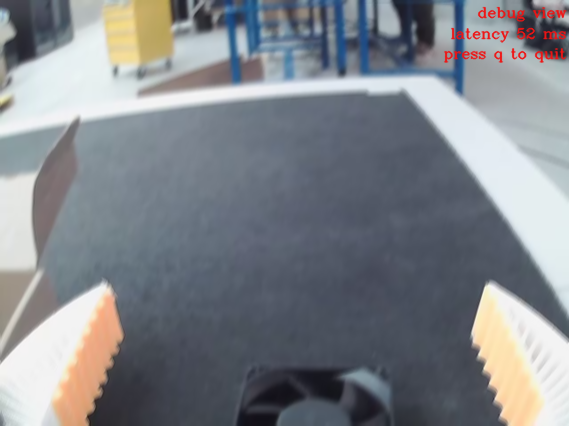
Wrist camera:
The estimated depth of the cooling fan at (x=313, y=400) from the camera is 27.9 centimetres.
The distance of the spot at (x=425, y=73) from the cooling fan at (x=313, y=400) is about 332.1 centimetres.
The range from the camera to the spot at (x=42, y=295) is 30.6 centimetres.
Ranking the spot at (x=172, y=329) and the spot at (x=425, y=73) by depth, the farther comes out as the spot at (x=425, y=73).
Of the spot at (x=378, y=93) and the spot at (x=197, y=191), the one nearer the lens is the spot at (x=197, y=191).
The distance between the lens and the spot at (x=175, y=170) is 66.7 centimetres.
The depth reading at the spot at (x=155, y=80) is 425.2 centimetres.
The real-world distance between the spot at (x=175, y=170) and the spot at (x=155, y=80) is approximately 396.1 centimetres.
